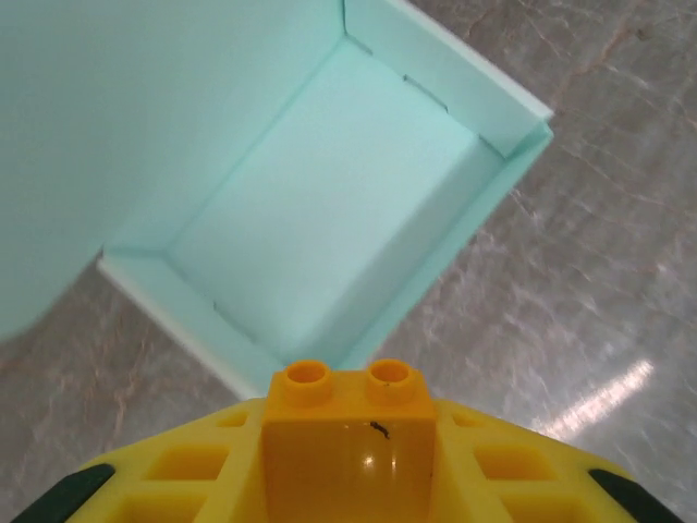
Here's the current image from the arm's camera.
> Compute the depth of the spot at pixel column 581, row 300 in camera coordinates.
Approx. 192 millimetres.
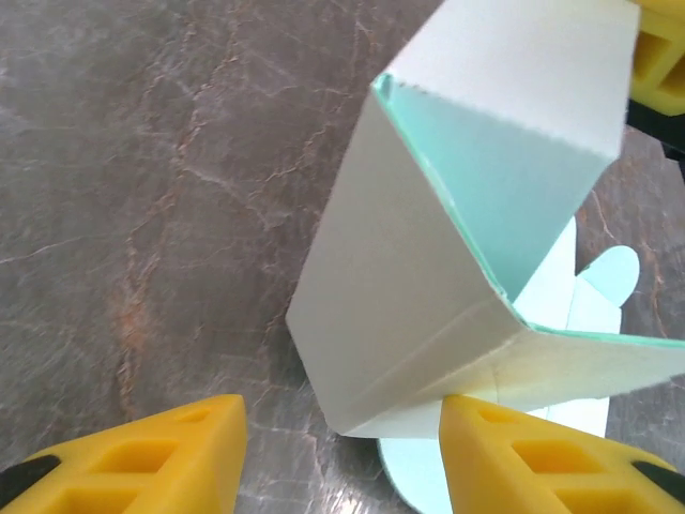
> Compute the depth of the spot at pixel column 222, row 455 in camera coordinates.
Approx. 77 millimetres.
